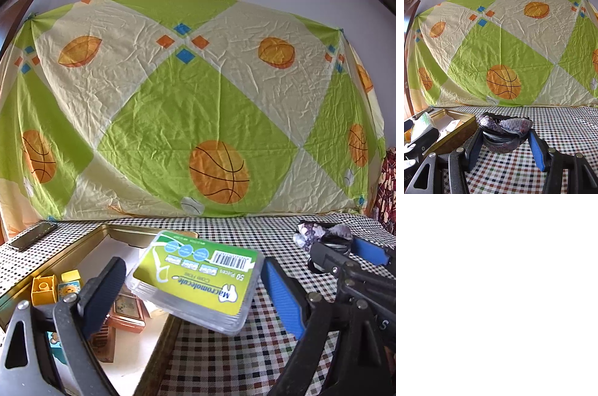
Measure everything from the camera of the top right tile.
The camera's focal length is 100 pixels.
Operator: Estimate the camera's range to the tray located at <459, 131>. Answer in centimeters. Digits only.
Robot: 23.5
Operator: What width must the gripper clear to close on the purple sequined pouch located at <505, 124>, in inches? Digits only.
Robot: 2.0
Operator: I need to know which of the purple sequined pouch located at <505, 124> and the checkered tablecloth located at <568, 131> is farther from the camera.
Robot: checkered tablecloth
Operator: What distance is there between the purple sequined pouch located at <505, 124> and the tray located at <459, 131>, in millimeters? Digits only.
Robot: 180
